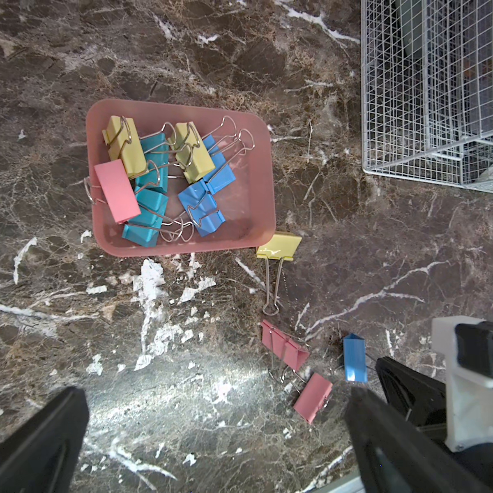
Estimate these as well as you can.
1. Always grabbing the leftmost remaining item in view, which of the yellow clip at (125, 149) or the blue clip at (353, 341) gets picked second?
the blue clip
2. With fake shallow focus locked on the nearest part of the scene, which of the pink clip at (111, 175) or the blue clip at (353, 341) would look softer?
the blue clip
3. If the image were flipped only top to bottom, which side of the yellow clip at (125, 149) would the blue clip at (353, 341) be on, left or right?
right
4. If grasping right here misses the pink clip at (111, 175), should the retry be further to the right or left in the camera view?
left
